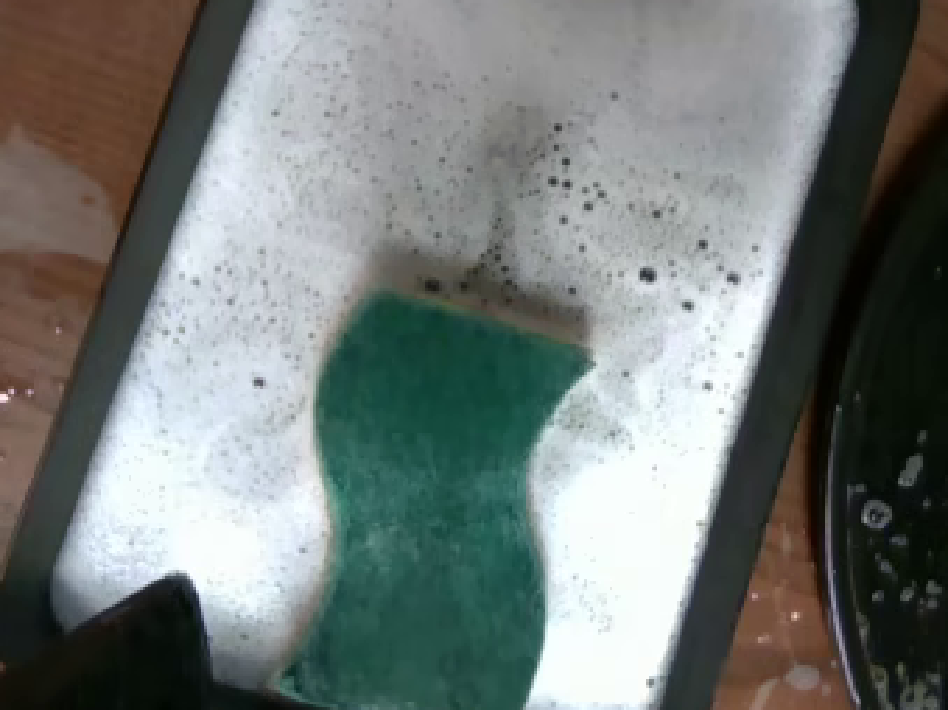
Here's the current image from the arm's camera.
The gap from the gripper tips to the sponge at pixel 437,504 is around 16 cm.
